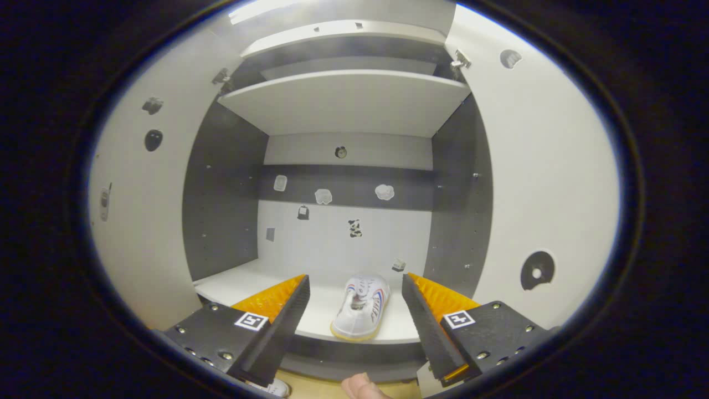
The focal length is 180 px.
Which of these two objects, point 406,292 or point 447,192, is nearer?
point 406,292

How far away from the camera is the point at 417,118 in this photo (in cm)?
35.8

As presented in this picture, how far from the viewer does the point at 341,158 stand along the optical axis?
0.478 meters

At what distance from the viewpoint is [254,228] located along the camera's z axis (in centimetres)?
46.5

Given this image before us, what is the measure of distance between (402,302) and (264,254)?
42.5 centimetres

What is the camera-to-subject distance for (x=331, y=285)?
37.5 centimetres

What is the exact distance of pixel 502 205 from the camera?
16.1cm

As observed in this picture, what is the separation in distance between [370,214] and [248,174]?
0.359 metres

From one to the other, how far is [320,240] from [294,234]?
0.081m

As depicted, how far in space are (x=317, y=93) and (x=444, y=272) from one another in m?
0.481

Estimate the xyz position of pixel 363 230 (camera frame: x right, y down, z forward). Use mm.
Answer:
(19, 81, 464)

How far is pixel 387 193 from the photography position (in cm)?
46.3

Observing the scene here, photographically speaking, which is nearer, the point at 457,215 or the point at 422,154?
the point at 457,215

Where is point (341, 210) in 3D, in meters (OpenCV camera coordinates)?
(-0.039, 0.021, 0.473)

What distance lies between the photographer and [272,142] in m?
0.486

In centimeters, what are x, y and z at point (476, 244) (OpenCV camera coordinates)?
(17.7, 6.8, 21.0)

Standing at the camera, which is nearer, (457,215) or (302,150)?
(457,215)

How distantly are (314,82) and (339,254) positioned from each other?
0.465 metres

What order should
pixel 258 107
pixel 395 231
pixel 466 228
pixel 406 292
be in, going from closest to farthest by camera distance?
1. pixel 406 292
2. pixel 466 228
3. pixel 258 107
4. pixel 395 231

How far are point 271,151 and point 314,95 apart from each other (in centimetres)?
27.6

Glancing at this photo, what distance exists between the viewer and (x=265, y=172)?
0.483 meters

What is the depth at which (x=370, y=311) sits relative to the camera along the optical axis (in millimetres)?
198

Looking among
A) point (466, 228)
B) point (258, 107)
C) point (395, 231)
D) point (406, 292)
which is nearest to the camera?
point (406, 292)
